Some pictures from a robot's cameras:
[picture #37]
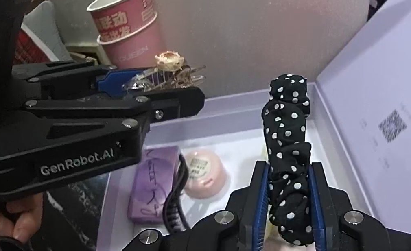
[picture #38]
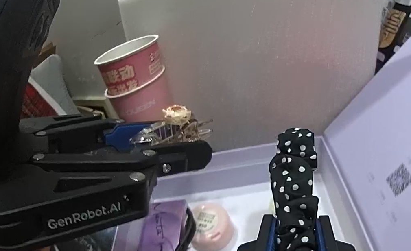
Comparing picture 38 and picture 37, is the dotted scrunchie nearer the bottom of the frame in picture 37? no
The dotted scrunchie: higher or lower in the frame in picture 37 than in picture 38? higher
